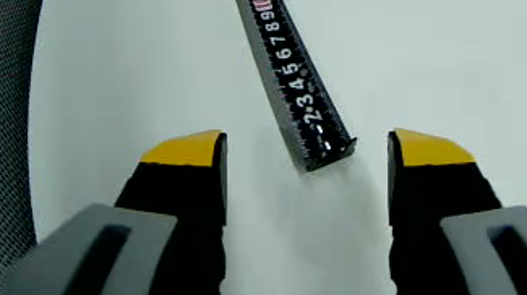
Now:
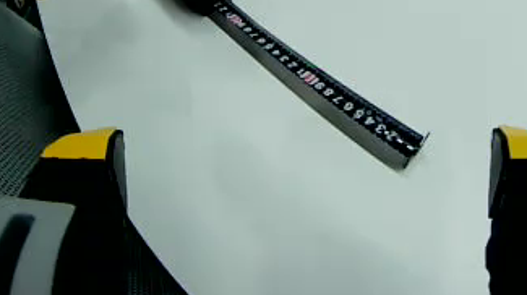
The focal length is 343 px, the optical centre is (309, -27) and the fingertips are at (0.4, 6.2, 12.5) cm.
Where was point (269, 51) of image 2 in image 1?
out of view
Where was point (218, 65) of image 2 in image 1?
out of view
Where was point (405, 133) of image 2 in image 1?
[330, 122]
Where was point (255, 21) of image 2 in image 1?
out of view
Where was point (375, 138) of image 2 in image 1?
[289, 114]
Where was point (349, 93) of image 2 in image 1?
[295, 37]
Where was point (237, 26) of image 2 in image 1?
out of view
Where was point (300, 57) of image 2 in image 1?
out of view
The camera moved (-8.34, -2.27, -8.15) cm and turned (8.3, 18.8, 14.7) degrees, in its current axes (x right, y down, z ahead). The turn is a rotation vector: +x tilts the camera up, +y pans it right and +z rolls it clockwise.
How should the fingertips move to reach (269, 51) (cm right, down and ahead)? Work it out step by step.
Same point in image 1: out of view, so can't triangulate
Estimated depth ≈ 28.6 cm
Right of the camera = (x − centre x) × depth ÷ focal length = (269 − 309) × 28.6 ÷ 343 = -3.3 cm
Down from the camera = (y − centre y) × depth ÷ focal length = (51 − (-27)) × 28.6 ÷ 343 = 6.5 cm
Offset = (right, down, depth) − fingertips = (-3.3, 6.5, 28.6) − (0.4, 6.2, 12.5) = (-3.7, 0.3, 16.1) cm
Between the fingers? no
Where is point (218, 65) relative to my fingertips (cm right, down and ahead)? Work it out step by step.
Same point in image 1: out of view, so can't triangulate
Estimated depth ≈ 28.6 cm
Right of the camera ≈ -8.0 cm
Down from the camera ≈ 8.1 cm
Offset = (right, down, depth) − fingertips = (-8.0, 8.1, 28.6) − (0.4, 6.2, 12.5) = (-8.4, 1.9, 16.1) cm
Between the fingers? no
